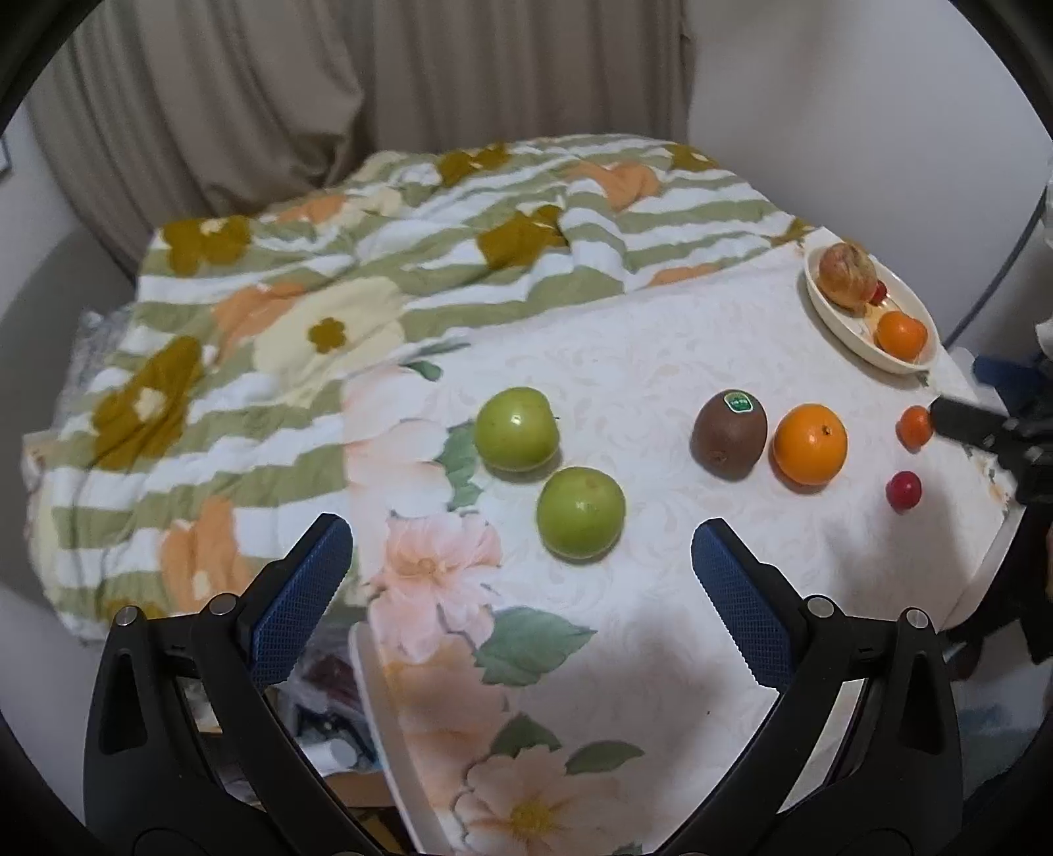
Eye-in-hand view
If the image were flipped so that left becomes right, which side of the green apple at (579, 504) would the orange at (809, 447) be on, right or left?

Left

If I poke the kiwi on its left side, will it slide toward the centre of the photo?

No

Someone sees this photo reflected in a mirror. Which half, left or right, should they look at to find the kiwi?

Left

If the orange at (809, 447) were turned to face away from the green apple, which way would it face in the image, right or left?

Right

